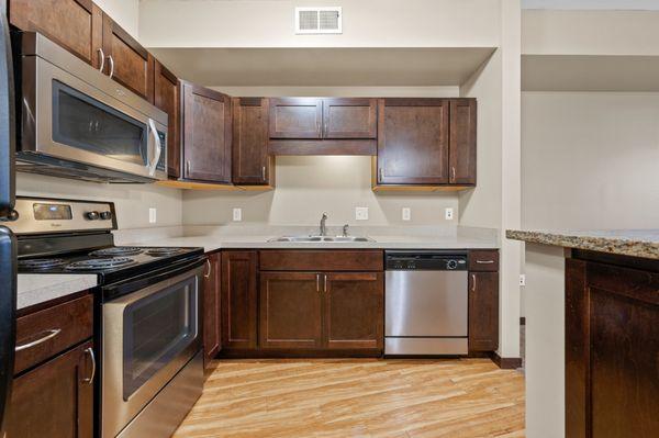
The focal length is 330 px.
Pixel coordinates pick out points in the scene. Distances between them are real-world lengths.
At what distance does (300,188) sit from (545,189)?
97.0 inches

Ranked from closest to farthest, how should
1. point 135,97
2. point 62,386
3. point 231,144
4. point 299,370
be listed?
point 62,386, point 135,97, point 299,370, point 231,144

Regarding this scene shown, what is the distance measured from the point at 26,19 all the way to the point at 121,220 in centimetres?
129

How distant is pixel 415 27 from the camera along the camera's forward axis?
2.46 metres

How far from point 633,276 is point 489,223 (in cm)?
188

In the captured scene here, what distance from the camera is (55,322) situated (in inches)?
39.2

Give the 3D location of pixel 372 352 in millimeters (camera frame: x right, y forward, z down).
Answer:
(335, 2545, 1033)

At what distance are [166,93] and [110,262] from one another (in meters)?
1.36

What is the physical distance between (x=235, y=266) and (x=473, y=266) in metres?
1.79

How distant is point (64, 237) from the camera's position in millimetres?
1664

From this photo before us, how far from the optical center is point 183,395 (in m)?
1.77

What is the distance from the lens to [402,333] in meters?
2.47

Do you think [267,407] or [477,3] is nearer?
[267,407]

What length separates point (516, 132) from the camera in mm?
2416

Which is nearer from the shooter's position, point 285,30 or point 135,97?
point 135,97

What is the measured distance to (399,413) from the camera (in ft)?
6.09

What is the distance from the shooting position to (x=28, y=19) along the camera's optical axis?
4.08 ft

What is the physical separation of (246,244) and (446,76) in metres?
2.25

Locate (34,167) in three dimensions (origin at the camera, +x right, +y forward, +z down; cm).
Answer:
(-130, 146, -23)

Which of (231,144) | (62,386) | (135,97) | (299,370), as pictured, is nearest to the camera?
(62,386)

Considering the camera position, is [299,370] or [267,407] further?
[299,370]

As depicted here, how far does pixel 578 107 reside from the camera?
333cm

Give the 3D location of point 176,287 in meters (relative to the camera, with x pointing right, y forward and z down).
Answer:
(-0.78, 1.69, 0.35)
